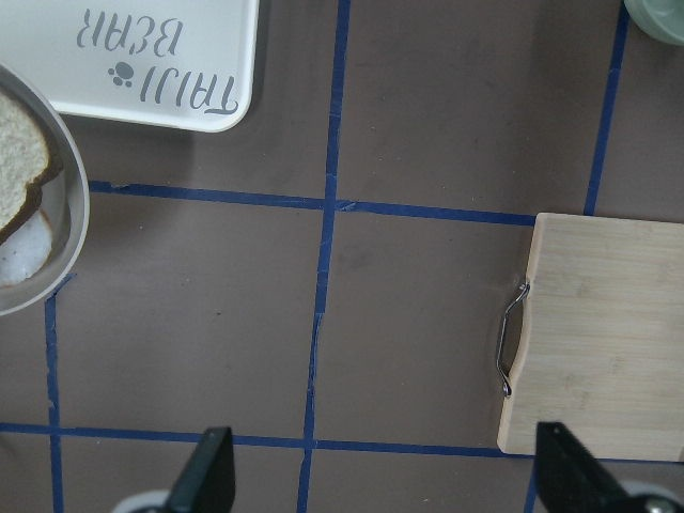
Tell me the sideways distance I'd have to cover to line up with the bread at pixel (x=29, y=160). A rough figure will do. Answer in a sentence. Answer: The sideways correction needed to align the end effector with the bread at pixel (x=29, y=160) is 21 cm left.
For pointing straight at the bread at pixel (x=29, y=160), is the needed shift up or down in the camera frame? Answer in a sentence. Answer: Judging by the wrist camera, the tool tip reaches alignment with the bread at pixel (x=29, y=160) by moving up.
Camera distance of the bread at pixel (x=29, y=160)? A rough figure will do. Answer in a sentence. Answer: The bread at pixel (x=29, y=160) is at a depth of 32 cm.
